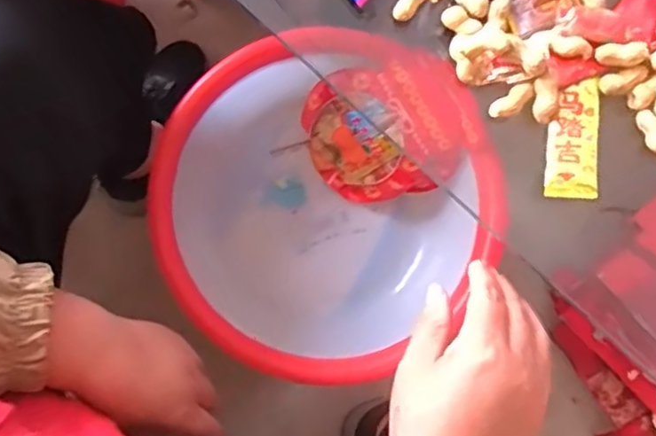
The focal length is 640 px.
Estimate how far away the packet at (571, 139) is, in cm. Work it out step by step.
Edges: (580, 81), (577, 199)
True size ~ 8.4 cm
Apparent size = sqrt((580 - 577)**2 + (199 - 81)**2) = 118 px
Depth = focal length * true size / apparent size = 640 * 8.4 / 118 = 45.6 cm
